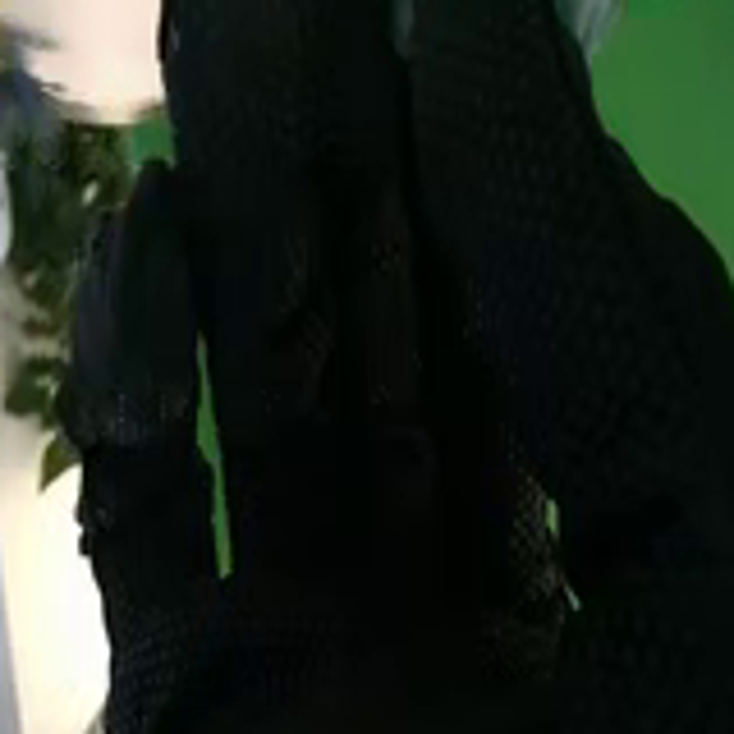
Point (x=699, y=135) sits 15.6in from the camera.
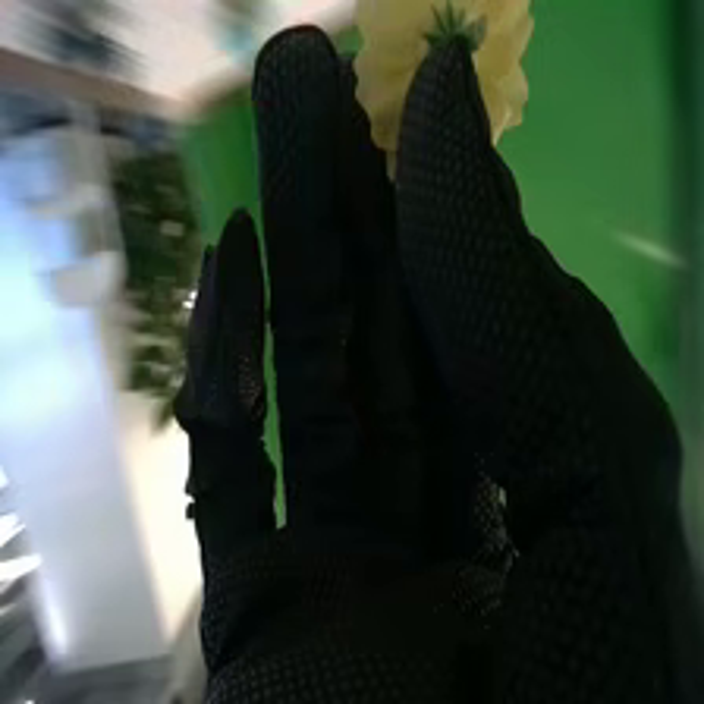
Point (x=146, y=77) sits 10.5in from the camera.
